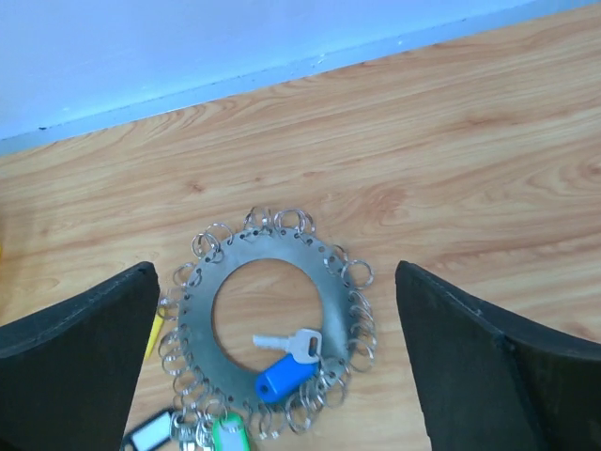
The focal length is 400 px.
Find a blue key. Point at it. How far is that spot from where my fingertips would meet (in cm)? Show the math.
Where the fingertips would meet: pixel (260, 272), depth: about 14.9 cm
Blue key: pixel (285, 376), depth: about 28.3 cm
Forward = object depth - fingertip depth = 28.3 - 14.9 = 13.4 cm
Right of the fingertips: about 1.2 cm
Down from the fingertips: about 9.0 cm
Distance = sqrt(forward^2 + right^2 + down^2) = sqrt(13.4^2 + 1.2^2 + 9.0^2) = 16.2 cm
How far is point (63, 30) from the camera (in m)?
0.327
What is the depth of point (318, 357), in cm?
28.7
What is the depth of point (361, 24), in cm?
36.8
